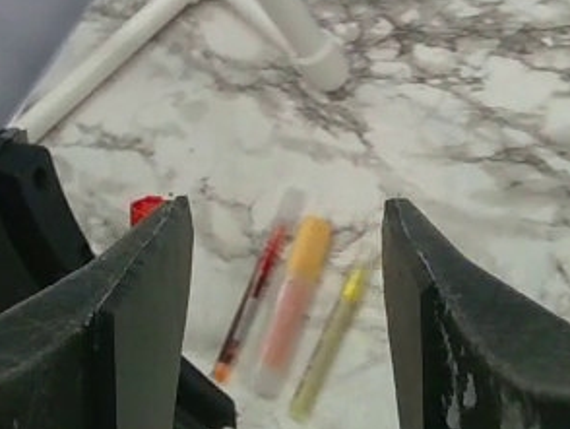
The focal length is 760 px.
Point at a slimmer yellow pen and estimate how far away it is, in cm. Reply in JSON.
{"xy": [353, 290], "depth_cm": 49.2}
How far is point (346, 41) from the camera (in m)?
0.611
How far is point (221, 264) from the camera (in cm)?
54.9
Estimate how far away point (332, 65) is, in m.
0.558
